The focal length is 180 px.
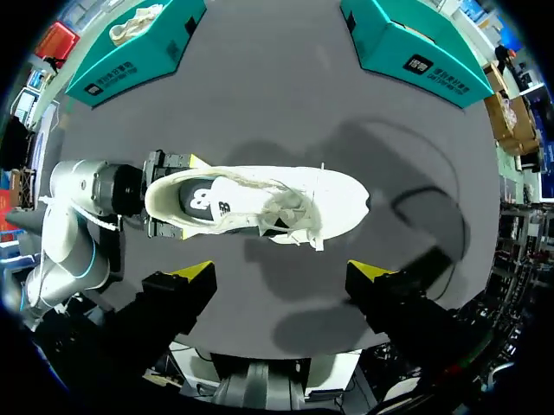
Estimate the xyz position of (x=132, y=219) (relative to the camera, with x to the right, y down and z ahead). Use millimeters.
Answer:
(-302, 42, 281)

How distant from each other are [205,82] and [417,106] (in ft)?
1.464

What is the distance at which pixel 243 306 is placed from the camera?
28.1cm

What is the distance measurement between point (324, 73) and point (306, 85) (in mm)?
49

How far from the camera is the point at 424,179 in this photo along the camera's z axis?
0.280m

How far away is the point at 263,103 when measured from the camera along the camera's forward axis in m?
0.283

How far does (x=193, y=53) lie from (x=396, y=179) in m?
0.504

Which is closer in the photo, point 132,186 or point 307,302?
point 132,186

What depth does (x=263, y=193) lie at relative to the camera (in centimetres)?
20.0

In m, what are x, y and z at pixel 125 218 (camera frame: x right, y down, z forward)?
(-0.324, 0.041, 0.282)

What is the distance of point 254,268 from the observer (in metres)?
0.281

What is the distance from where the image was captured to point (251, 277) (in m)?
0.281

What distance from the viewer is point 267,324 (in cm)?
28.0

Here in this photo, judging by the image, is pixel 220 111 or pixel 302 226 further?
pixel 220 111

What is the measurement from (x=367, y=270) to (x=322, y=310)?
23.8 cm

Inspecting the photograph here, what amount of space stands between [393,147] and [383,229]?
0.150 meters

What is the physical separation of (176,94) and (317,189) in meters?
0.332

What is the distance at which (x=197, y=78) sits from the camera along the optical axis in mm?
284

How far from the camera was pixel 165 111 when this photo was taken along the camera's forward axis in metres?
0.284

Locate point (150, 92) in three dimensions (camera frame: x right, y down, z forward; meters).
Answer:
(-0.296, -0.243, 0.284)
